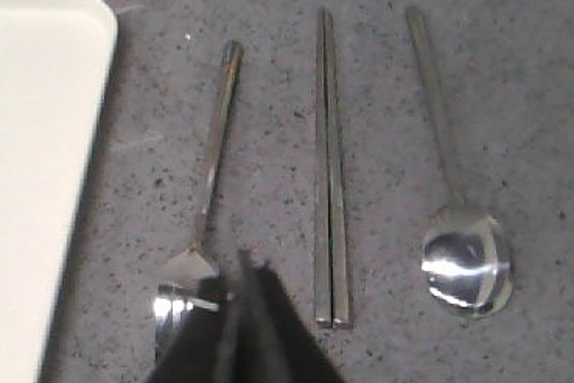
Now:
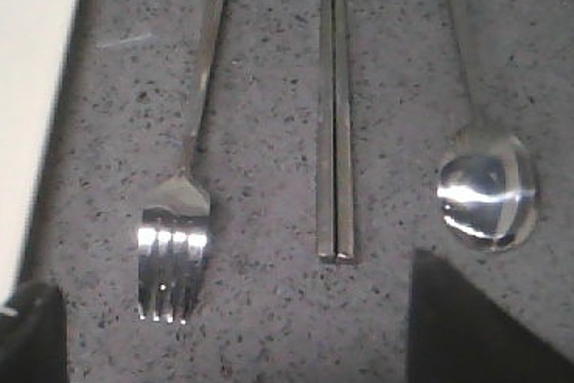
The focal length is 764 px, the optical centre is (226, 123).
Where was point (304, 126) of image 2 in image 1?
[302, 208]
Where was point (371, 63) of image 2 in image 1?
[360, 152]
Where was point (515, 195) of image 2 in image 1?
[493, 267]
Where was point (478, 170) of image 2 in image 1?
[458, 245]
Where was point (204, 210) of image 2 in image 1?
[214, 281]
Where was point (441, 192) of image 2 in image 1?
[425, 265]
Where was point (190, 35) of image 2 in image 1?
[200, 129]
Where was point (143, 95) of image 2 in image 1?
[159, 182]
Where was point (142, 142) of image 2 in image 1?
[158, 222]
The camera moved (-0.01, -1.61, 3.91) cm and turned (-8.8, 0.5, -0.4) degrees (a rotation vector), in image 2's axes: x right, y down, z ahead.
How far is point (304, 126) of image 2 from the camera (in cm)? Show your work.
Same point in image 1: (302, 208)
Lens distortion: small
Without the rotation = (302, 208) rotated by (8.8, -0.5, 0.4) degrees = (295, 91)
Disparity in y = 91 − 126 = -35 px
Pixels from centre = 91 − 123 = -32 px
Depth = (focal length × move down − pixels from centre × move ahead) / disparity = (764 × (-1.61) − (-32) × 3.91) / (-35) = (-1230.04 − (-125.12)) / (-35) = -1104.92 / (-35) = 31.6 cm
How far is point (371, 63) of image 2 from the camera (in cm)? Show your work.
Same point in image 1: (360, 152)
Lens distortion: small
Without the rotation = (360, 152) rotated by (8.8, -0.5, 0.4) degrees = (354, 35)
Disparity in y = 35 − 63 = -28 px
Pixels from centre = 35 − 123 = -88 px
Depth = (focal length × move down − pixels from centre × move ahead) / disparity = (764 × (-1.61) − (-88) × 3.91) / (-28) = (-1230.04 − (-344.08)) / (-28) = -885.96 / (-28) = 31.6 cm
